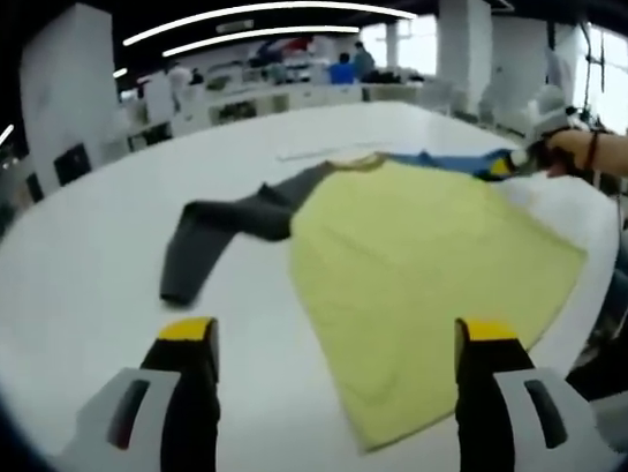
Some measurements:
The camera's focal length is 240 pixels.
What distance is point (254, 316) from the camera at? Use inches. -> Depth: 8.5 in.
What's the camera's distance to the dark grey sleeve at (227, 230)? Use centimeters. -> The camera is 32.4 cm from the dark grey sleeve at (227, 230).
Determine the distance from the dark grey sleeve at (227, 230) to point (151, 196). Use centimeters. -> Around 28.2 cm.
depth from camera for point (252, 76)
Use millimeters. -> I'd estimate 4922 mm.
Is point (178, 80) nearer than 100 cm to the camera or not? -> No.
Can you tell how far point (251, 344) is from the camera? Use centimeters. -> Maybe 19.2 cm.
